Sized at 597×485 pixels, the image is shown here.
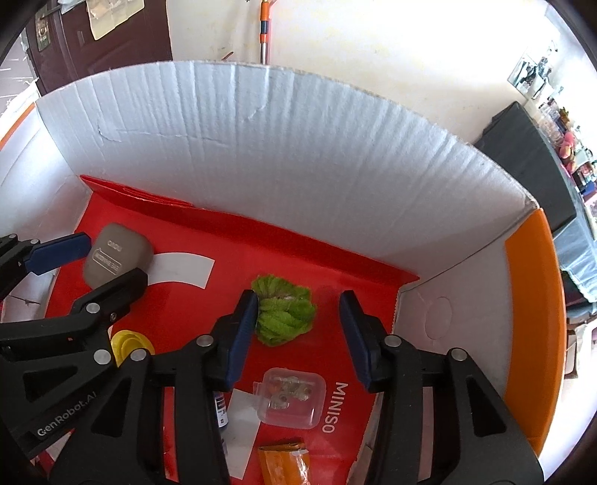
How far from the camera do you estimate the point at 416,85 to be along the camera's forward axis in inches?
32.08

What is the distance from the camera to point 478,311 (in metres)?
0.085

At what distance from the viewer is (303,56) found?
890 mm

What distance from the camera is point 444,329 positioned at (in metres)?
0.107

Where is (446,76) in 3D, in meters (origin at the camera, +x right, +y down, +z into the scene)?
(0.688, -0.744, 0.693)

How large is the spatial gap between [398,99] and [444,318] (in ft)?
3.907

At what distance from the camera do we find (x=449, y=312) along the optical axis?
10.8 centimetres

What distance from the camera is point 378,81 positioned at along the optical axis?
34.98 inches

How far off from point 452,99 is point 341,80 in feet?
1.893

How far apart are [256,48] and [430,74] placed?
32.38 inches

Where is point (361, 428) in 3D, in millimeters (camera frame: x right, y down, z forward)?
(45, 133, 115)

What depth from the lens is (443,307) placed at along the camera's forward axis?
0.116 metres

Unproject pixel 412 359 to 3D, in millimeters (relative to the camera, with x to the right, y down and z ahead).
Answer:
(39, 41, 63)

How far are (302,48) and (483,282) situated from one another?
1.219 metres

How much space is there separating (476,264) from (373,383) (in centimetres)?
8.8

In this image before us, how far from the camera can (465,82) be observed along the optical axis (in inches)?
25.99

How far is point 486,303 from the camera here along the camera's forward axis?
81 mm
